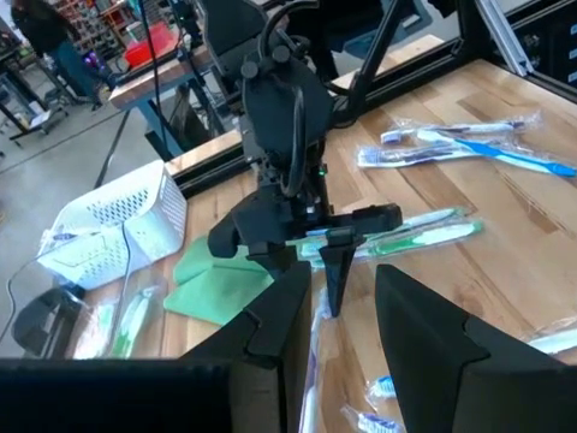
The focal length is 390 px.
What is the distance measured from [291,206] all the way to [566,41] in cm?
62.0

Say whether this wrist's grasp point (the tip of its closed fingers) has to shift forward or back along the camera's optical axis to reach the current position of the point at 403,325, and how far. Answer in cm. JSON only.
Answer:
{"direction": "back", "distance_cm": 2.7}

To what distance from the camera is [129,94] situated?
1.545 m

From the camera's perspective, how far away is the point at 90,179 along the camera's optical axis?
3379 millimetres

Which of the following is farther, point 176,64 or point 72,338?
point 176,64

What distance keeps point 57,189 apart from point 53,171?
0.539 metres

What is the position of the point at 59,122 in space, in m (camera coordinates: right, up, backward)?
(-3.020, 1.248, -5.293)

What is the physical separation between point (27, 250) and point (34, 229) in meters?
0.302

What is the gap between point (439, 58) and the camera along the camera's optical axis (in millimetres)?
646

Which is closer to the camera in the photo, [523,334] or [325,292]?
[523,334]

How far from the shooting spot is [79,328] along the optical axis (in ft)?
1.780

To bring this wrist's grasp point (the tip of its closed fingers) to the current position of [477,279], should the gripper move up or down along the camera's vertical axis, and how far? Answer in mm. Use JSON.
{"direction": "down", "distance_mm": 38}

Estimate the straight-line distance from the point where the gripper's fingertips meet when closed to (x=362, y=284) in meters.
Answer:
0.302

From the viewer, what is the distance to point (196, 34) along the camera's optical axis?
1.561 metres

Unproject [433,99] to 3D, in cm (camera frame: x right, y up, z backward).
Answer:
(22.6, 18.3, -59.4)

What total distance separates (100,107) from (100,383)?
5689 millimetres

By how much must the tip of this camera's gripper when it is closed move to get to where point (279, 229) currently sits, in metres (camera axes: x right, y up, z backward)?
(-0.023, 0.010, -0.209)

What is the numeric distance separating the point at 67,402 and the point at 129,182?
643 millimetres

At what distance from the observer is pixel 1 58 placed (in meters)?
4.693

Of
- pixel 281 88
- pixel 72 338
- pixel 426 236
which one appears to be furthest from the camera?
pixel 72 338

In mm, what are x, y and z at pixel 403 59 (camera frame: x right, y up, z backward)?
(212, 289, -707)

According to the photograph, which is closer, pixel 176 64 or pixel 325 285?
pixel 325 285

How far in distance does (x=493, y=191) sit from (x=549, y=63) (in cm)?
39.1

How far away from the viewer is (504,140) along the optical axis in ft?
1.490

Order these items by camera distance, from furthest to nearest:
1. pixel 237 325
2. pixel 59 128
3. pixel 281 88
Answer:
1. pixel 59 128
2. pixel 281 88
3. pixel 237 325

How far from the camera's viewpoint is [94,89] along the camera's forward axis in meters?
5.318

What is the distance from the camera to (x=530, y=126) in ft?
1.492
